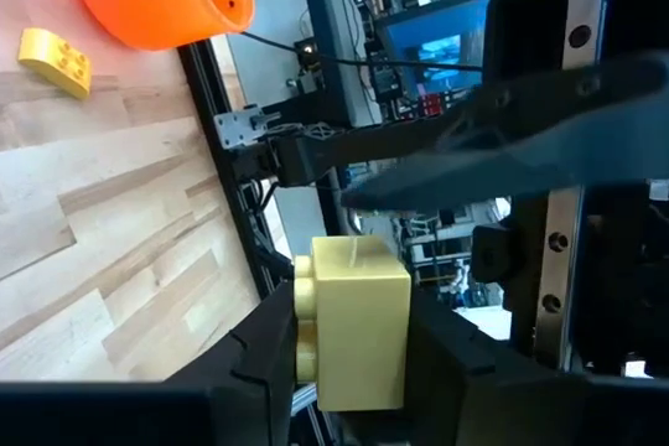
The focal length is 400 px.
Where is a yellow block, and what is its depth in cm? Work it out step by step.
Location: (47, 56)
Edge pixels: (46, 78), (68, 43)
Apparent size = √((68 - 46)² + (78 - 43)²) = 41 px
Real size ≈ 3.7 cm
Distance = focal length · real size / apparent size = 400 · 3.7 / 41 = 36.1 cm
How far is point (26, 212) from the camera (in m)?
0.31
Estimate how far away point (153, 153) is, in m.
0.47
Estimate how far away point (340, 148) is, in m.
0.54
